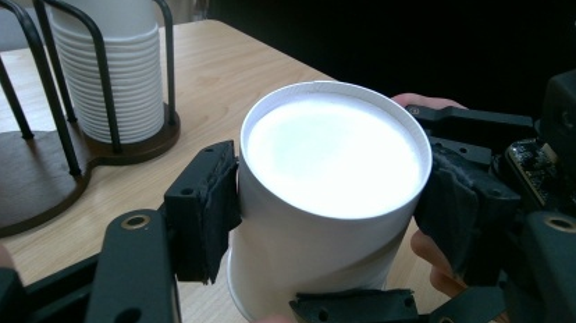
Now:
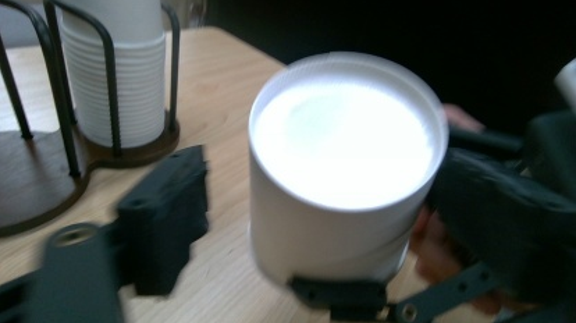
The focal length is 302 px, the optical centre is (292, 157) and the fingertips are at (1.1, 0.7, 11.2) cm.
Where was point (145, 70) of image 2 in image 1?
[138, 64]
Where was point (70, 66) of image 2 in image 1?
[63, 63]
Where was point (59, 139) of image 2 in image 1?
[57, 138]
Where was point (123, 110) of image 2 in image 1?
[119, 106]
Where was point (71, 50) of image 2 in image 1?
[62, 47]
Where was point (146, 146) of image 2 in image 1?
[146, 141]
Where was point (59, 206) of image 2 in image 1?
[60, 204]
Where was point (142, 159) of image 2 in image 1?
[143, 154]
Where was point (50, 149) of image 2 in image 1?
[51, 148]
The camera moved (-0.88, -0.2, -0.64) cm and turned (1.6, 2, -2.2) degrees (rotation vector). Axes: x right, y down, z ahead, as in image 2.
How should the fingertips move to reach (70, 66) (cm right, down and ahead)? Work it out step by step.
In image 1: (63, 63)
Lens distortion: small
Without the rotation = (63, 63) rotated by (-1.6, -2, 2.2) degrees = (52, 61)
Parallax in x = 52 − 70 = -18 px
Pixels from centre = 52 − 292 = -240 px
Depth = (focal length × move right − pixels from centre × move ahead) ÷ parallax = (302 × (-0.88) − (-240) × (-0.64)) ÷ (-18) = (-265.76 − 153.6) ÷ (-18) = -419.36 ÷ (-18) = 23.3 cm
Right of the camera ≈ -17.3 cm
Down from the camera ≈ -7.2 cm
From the fingertips = (right, down, depth) − fingertips = (-17.3, -7.2, 23.3) − (1.1, 0.7, 11.2) = (-18.4, -7.9, 12.1) cm
Between the fingers? no
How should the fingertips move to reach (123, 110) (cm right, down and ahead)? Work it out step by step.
In image 1: (119, 106)
Lens distortion: small
Without the rotation = (119, 106) rotated by (-1.6, -2, 2.2) degrees = (108, 107)
Parallax in x = 108 − 123 = -15 px
Pixels from centre = 108 − 292 = -184 px
Depth = (focal length × move right − pixels from centre × move ahead) ÷ parallax = (302 × (-0.88) − (-184) × (-0.64)) ÷ (-15) = (-265.76 − 117.76) ÷ (-15) = -383.52 ÷ (-15) = 25.6 cm
Right of the camera = (x − centre x) × depth ÷ focal length = (123 − 292) × 25.6 ÷ 302 = -14.3 cm
Down from the camera = (y − centre y) × depth ÷ focal length = (110 − 157) × 25.6 ÷ 302 = -4.0 cm
From the fingertips = (right, down, depth) − fingertips = (-14.3, -4.0, 25.6) − (1.1, 0.7, 11.2) = (-15.4, -4.7, 14.4) cm
Between the fingers? no
